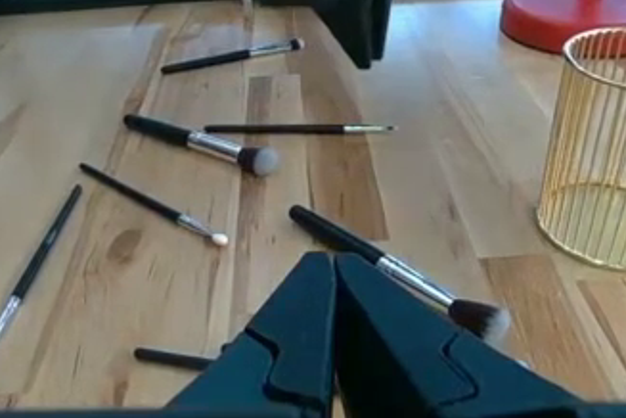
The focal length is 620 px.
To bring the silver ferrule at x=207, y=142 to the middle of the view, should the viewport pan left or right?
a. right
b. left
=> b.
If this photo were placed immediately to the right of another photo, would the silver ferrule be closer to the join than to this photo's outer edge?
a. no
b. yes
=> b.
